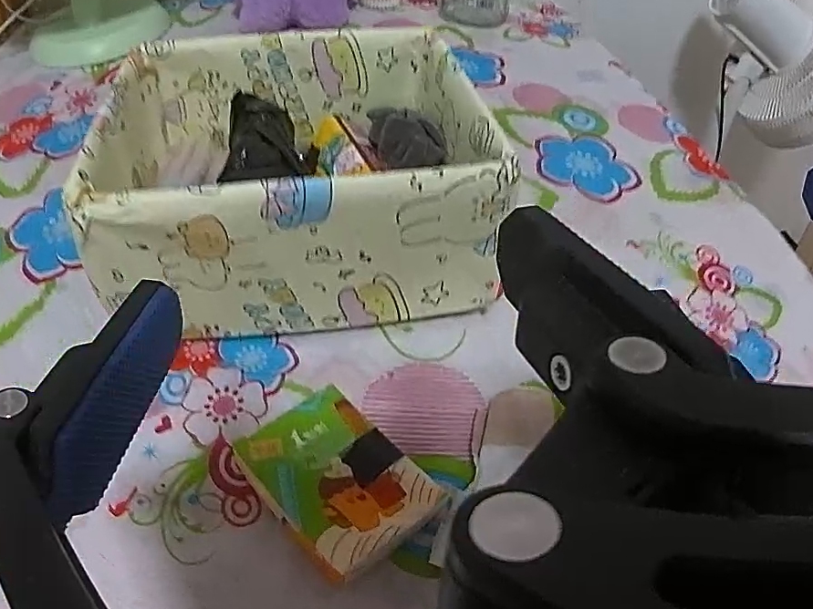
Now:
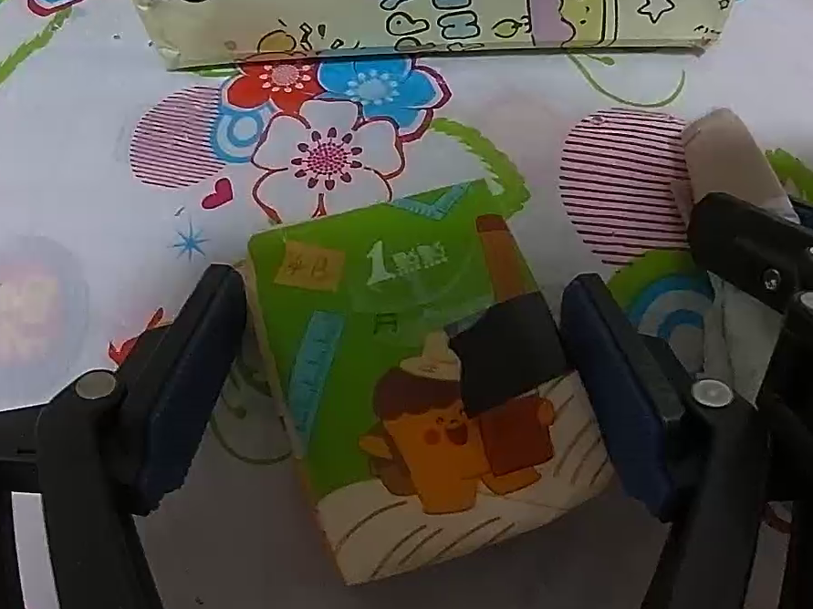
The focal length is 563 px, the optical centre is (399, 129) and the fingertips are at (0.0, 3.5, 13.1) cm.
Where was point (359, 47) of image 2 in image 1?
[241, 333]
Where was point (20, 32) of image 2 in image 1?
[21, 295]
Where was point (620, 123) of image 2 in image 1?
[406, 378]
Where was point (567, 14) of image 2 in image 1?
[369, 309]
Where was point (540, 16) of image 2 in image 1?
[351, 313]
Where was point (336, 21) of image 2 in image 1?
[223, 324]
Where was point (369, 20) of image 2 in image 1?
[243, 322]
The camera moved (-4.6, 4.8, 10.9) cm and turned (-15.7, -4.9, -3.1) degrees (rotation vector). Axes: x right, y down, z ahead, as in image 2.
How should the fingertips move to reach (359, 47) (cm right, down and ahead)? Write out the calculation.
Same point in image 1: (241, 333)
Lens distortion: too large to triangulate
Depth ≈ 16.9 cm
Right of the camera = (x - centre x) · depth / focal length = (359 - 399) · 16.9 / 563 = -1.2 cm
Down from the camera = (y - centre y) · depth / focal length = (47 - 129) · 16.9 / 563 = -2.5 cm
Offset = (right, down, depth) - fingertips = (-1.2, -2.5, 16.9) - (0.0, 3.5, 13.1) = (-1.2, -6.0, 3.8) cm
Is that point where the fingertips would close? no
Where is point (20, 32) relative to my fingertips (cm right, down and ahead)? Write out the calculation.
Same point in image 1: (21, 295)
Lens distortion: too large to triangulate
Depth ≈ 18.9 cm
Right of the camera ≈ -15.4 cm
Down from the camera ≈ -4.0 cm
Offset = (right, down, depth) - fingertips = (-15.4, -4.0, 18.9) - (0.0, 3.5, 13.1) = (-15.4, -7.5, 5.8) cm
Is that point where the fingertips would close? no
